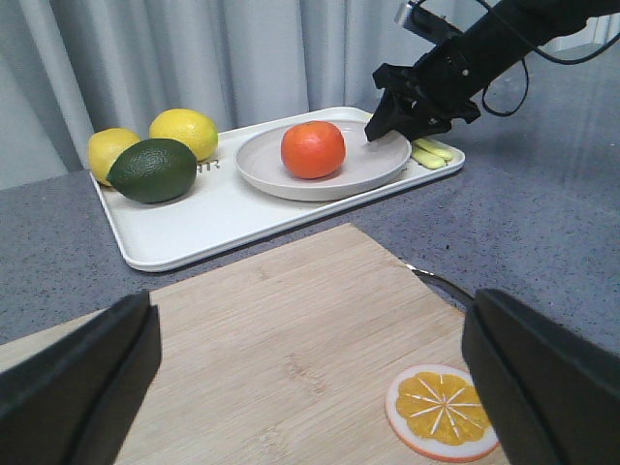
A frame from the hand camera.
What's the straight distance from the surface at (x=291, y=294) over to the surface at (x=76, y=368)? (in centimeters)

Best guess: 26.1 cm.

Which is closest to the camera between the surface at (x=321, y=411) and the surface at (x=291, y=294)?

The surface at (x=321, y=411) is closer.

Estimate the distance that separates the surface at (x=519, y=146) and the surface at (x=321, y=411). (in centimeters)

Best guess: 45.5 cm.

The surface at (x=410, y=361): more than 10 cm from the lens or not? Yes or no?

Yes

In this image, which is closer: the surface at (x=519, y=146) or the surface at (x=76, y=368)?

Going with the surface at (x=76, y=368).

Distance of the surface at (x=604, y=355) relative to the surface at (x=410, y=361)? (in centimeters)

Estimated: 20.8 cm.

